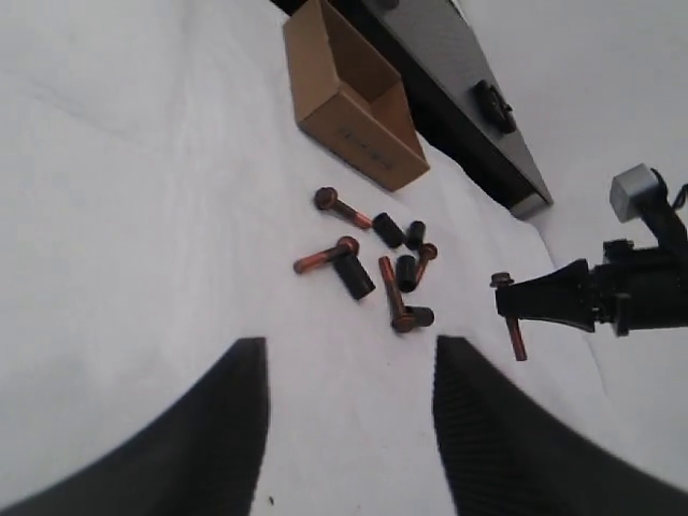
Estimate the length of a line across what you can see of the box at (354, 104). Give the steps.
True size ≈ 20.0 cm
Edges: (284, 34), (423, 173)
Size in the image = √((423 − 284)² + (173 − 34)²) = 197 px
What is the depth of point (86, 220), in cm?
26.3
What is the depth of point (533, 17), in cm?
125.2
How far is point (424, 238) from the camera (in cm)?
58.9
